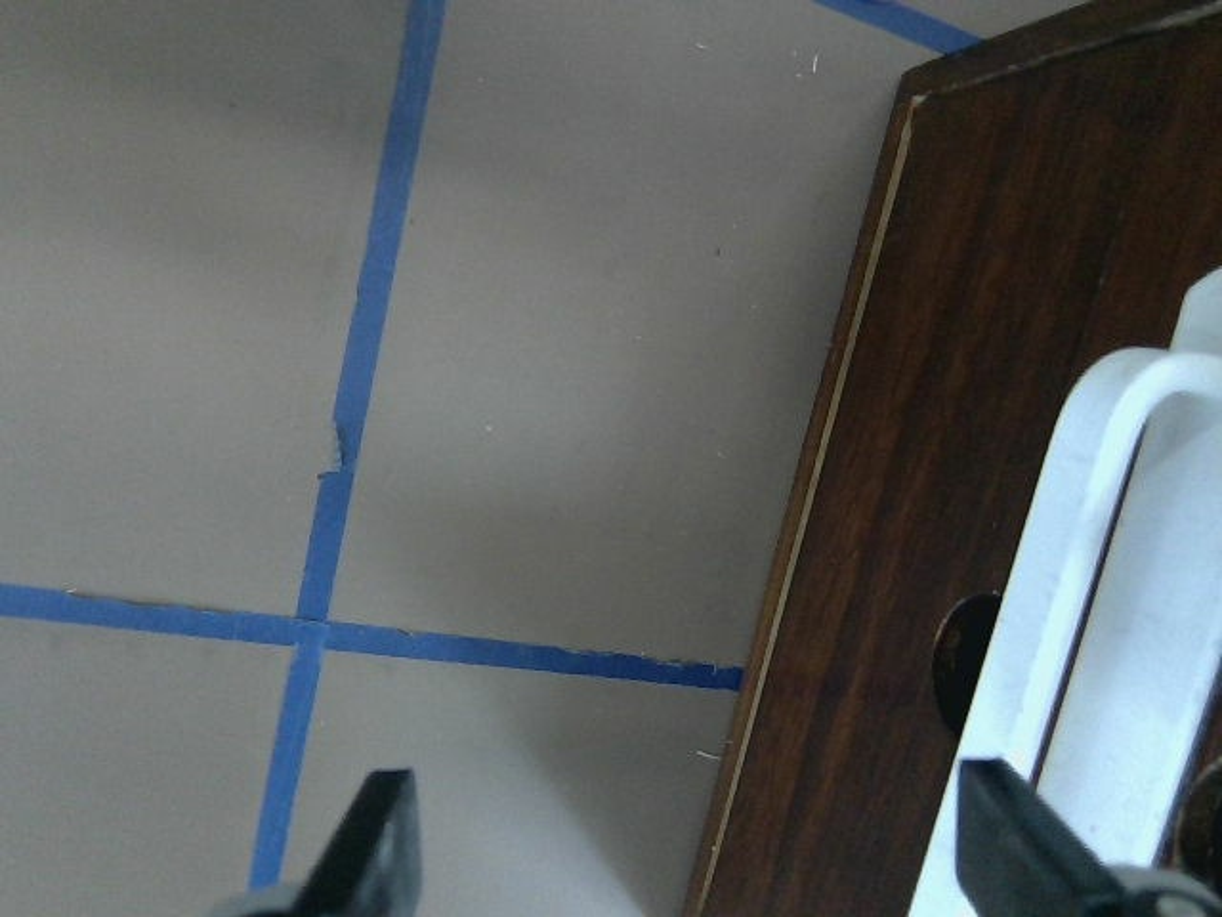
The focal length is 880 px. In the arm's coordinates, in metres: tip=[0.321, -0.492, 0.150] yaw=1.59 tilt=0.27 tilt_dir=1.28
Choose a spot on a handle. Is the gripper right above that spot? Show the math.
Handle: pixel (1047, 593)
Going straight down, the gripper lands at: (535, 553)
Gap right in the image ≈ 0.069 m
Gap up in the image ≈ 0.032 m (measured parallel to the ground, though from here the point appears below the landing spot)
Image right, in the arm's axes = (cos(yaw), sin(yaw)) = (cos(1.59), sin(1.59)) = (-0.019, 1.000)
Image up, in the arm's axes = (-sin(yaw), cos(yaw)) = (-1.000, -0.019)
Move = gap right * image right + gap up * image up = 0.069 * (-0.019, 1.000) + 0.032 * (-1.000, -0.019) = (-0.033, 0.068) m
Target = tip + move = (0.321, -0.492) + (-0.033, 0.068) = (0.288, -0.424) m
Distance to move = sqrt((-0.033)^2 + 0.068^2) = 0.076 m
Lined up (within 0.02 m)? 0.076 >= 0.02, so no
